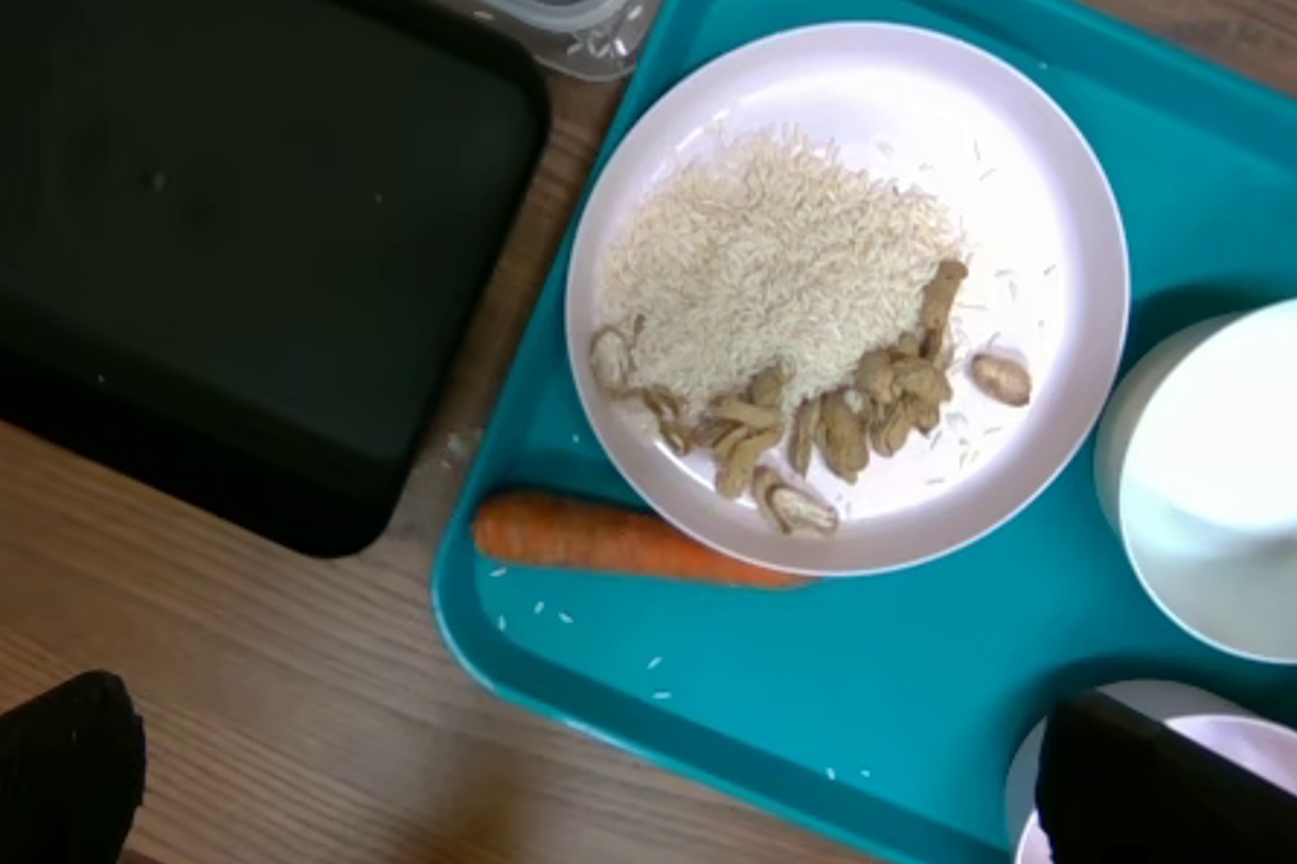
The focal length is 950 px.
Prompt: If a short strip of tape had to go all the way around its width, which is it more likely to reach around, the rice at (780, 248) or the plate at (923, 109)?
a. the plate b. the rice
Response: b

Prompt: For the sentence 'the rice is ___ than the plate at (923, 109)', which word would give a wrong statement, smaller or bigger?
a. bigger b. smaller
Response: a

